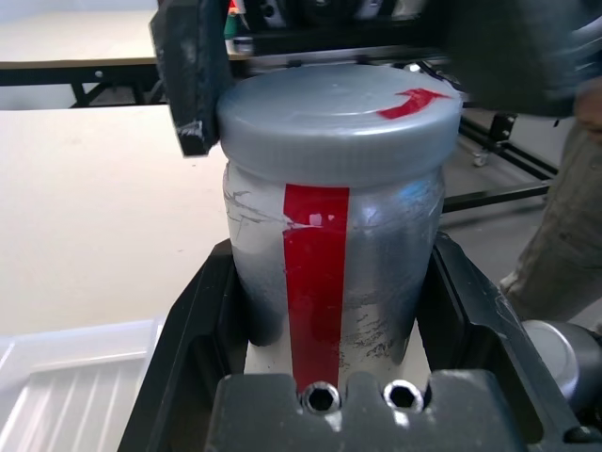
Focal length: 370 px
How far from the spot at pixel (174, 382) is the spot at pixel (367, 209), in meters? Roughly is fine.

0.05

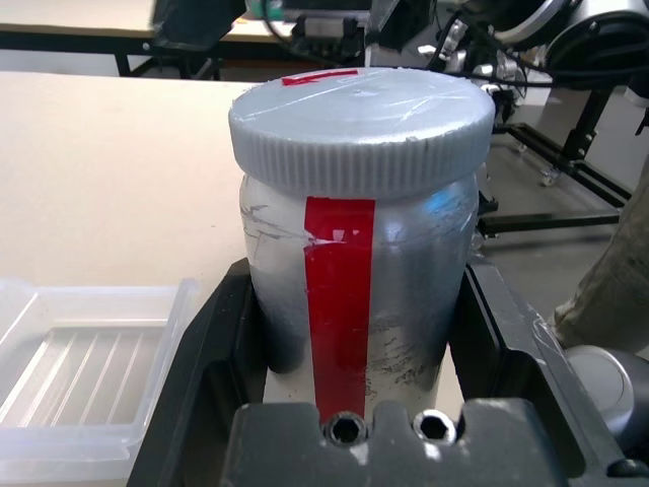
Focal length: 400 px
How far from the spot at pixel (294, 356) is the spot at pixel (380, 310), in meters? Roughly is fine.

0.03

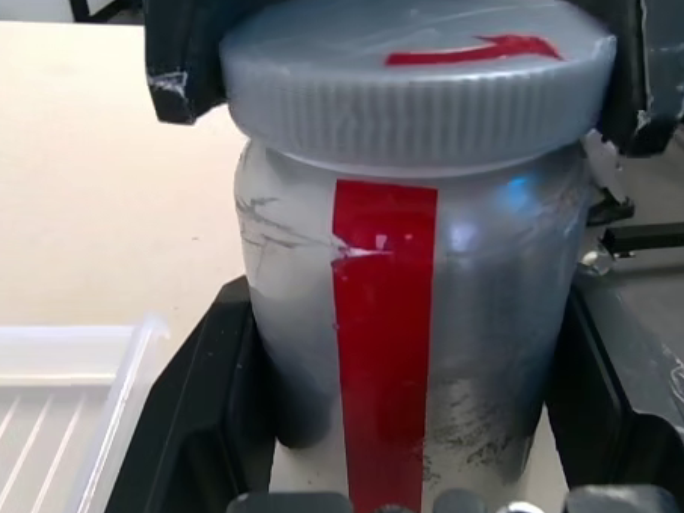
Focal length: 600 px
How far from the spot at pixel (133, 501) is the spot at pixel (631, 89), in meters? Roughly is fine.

0.08

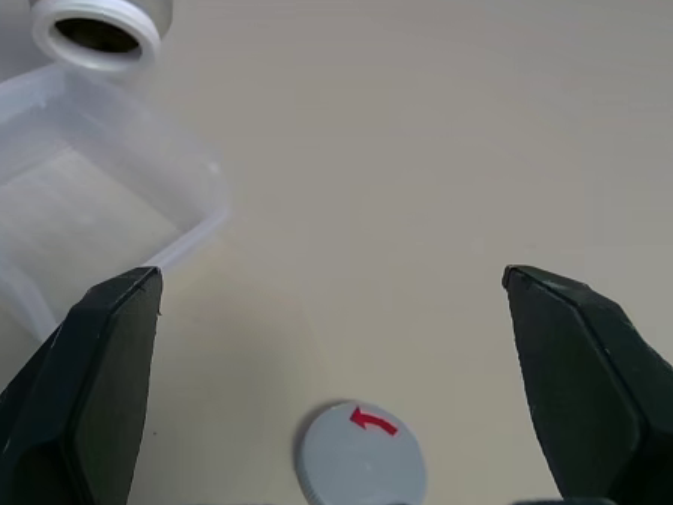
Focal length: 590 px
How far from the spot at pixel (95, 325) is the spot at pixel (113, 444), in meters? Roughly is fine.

0.02

